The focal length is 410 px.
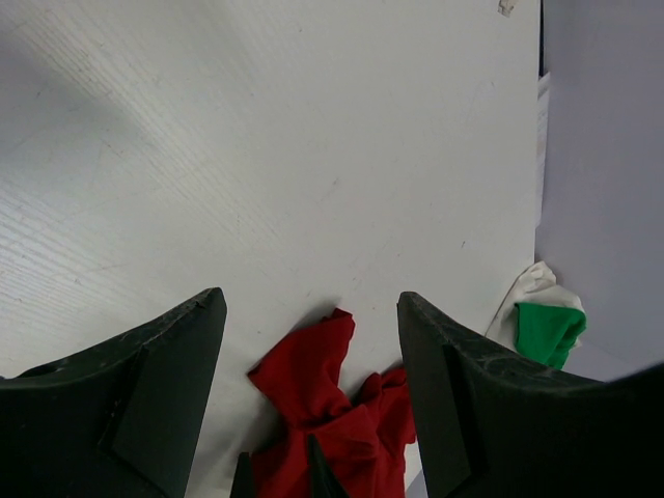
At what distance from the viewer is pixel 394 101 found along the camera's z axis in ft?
1.02

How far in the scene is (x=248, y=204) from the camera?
0.26 meters

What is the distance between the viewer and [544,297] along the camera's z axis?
0.79 metres

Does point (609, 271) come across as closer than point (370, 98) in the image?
No

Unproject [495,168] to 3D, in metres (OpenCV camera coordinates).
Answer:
(0.205, -0.101, 0.485)

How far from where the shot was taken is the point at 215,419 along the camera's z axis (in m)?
0.34

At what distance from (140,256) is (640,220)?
2.167 feet

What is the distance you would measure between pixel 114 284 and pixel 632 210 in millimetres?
661

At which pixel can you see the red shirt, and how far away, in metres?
(332,415), 0.382 metres

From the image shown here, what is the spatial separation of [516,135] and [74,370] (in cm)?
51.8

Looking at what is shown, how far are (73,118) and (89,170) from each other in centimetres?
2.4

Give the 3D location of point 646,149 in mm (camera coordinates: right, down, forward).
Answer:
(389, -124, 486)

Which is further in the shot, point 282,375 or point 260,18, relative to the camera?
point 282,375

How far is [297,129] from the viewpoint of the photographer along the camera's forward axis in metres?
0.26

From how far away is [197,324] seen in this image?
0.12 metres

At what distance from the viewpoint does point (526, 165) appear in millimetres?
548

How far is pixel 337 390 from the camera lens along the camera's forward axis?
370mm

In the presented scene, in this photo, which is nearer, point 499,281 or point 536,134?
point 536,134
